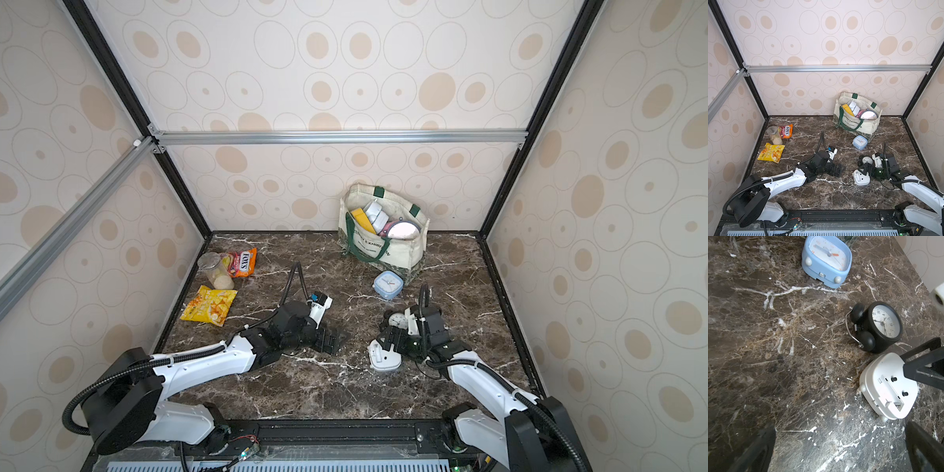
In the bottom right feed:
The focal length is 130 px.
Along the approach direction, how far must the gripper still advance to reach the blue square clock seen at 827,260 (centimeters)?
Close to 22.5 cm.
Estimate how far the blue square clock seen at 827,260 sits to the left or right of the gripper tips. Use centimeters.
Best guess: 2.4 cm to the left.
